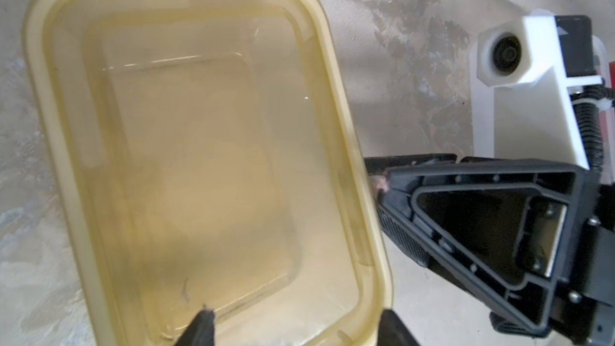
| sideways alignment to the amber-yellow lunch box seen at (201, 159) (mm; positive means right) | -55 |
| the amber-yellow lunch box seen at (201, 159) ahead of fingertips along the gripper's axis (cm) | 9.9 |
